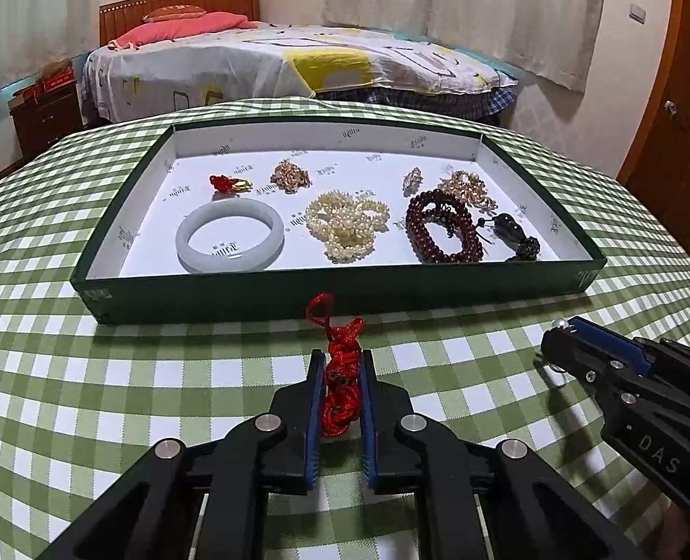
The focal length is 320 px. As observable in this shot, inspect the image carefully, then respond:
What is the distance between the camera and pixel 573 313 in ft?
0.607

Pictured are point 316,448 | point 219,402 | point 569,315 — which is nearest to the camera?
point 316,448

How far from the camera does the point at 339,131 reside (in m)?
0.292

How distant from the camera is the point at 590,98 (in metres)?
1.058

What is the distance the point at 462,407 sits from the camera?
13.5 cm

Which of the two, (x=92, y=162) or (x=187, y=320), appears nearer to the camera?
(x=187, y=320)

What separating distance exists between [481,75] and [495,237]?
1.262 meters

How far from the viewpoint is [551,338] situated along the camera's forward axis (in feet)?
0.462

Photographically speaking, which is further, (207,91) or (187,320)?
(207,91)

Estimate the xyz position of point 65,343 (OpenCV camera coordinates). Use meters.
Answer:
(-0.153, 0.035, 0.126)

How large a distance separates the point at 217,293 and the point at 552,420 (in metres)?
0.175

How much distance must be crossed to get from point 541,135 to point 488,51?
20.35 inches

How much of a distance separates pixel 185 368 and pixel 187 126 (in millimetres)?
235

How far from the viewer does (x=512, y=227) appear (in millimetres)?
221

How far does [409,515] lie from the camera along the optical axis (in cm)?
9.9

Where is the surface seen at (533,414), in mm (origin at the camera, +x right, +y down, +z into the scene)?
(95, 67, 133)

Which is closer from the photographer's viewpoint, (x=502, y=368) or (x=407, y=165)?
(x=502, y=368)

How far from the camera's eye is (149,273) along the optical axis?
0.550 ft

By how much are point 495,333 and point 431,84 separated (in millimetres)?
861

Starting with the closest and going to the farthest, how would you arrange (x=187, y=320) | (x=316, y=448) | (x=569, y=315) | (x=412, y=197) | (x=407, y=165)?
(x=316, y=448) → (x=187, y=320) → (x=569, y=315) → (x=412, y=197) → (x=407, y=165)

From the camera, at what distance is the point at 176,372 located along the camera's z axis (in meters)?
0.131

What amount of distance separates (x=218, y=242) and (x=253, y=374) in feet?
0.308

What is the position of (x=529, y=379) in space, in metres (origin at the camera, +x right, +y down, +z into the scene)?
(0.098, 0.053, 0.147)
